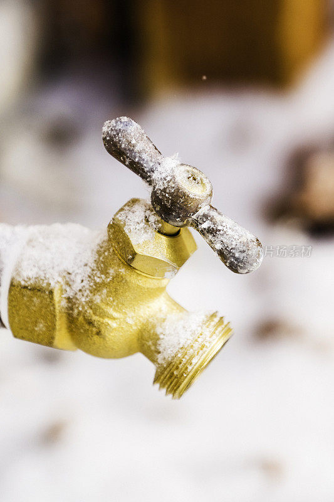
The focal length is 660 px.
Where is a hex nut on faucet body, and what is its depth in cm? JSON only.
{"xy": [148, 241], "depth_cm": 18.7}
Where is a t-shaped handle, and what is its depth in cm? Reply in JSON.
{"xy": [181, 194], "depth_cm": 17.1}
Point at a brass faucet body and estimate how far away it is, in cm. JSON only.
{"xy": [125, 304], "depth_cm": 19.9}
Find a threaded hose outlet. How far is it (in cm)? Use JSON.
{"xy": [193, 356], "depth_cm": 19.4}
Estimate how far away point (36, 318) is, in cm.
20.2
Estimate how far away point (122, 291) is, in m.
0.197
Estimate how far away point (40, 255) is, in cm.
20.2
